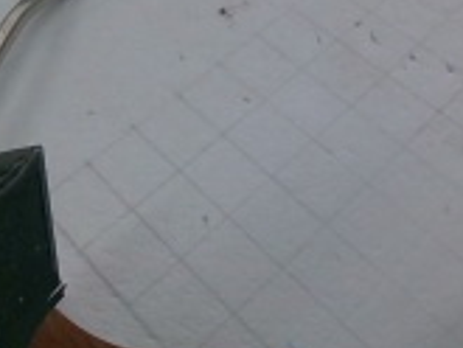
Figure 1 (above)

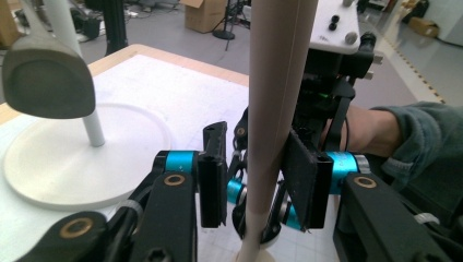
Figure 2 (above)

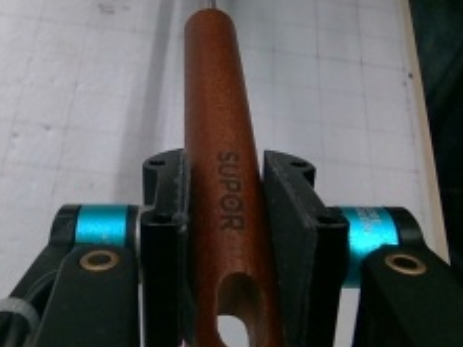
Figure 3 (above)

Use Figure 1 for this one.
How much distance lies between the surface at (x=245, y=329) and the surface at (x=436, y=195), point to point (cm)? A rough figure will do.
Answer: That's roughly 7cm.
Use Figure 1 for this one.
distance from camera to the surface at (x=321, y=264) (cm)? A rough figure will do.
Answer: 18cm from the camera.
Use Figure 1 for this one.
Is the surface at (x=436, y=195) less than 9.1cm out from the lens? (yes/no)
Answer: no
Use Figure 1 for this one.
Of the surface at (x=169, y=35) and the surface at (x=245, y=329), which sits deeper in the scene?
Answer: It's the surface at (x=169, y=35).
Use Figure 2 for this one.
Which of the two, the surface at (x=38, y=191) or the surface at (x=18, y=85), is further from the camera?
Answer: I think the surface at (x=38, y=191).
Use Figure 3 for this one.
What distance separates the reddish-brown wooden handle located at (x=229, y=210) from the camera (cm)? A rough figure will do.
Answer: Around 9cm.
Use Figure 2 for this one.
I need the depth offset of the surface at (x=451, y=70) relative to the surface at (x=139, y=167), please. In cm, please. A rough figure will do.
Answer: Depth difference is 269cm.
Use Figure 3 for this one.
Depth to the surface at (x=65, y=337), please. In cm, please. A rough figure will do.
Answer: Close to 5cm.
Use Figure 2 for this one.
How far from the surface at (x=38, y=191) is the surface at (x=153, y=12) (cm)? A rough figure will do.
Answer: Roughly 333cm.
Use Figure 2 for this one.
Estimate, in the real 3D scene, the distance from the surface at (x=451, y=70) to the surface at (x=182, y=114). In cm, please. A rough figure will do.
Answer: It comes to 394cm.
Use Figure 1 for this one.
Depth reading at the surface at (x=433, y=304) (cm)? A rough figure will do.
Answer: Roughly 17cm.
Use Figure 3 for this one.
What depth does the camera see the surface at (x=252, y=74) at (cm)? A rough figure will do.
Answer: I'd say 23cm.
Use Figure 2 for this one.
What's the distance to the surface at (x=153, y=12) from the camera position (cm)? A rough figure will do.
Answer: I'd estimate 308cm.
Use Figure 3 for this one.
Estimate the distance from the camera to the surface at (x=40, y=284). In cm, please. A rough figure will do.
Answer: Looks like 7cm.
